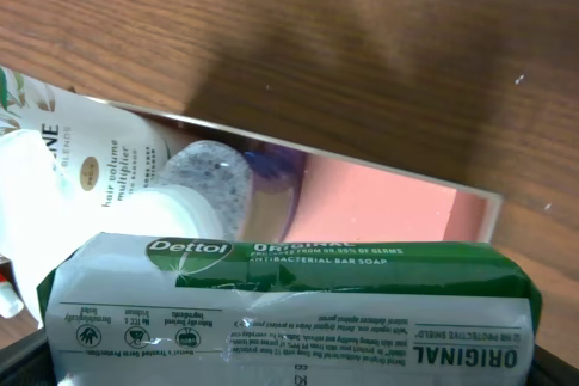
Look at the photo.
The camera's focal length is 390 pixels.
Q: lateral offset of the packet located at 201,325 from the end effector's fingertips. left 1.3 centimetres
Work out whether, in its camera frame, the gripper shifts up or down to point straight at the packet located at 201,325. up
